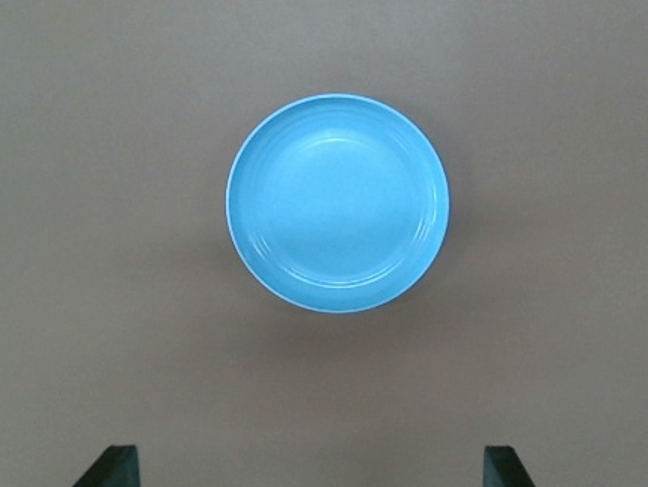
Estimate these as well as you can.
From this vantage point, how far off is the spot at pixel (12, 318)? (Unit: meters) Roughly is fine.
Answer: 0.58
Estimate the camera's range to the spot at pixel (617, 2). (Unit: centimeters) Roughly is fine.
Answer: 49
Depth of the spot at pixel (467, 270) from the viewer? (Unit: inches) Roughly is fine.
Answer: 22
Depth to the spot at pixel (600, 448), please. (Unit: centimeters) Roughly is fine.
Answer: 59
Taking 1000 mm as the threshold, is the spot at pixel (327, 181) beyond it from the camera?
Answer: nope
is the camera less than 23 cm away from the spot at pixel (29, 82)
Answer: nope
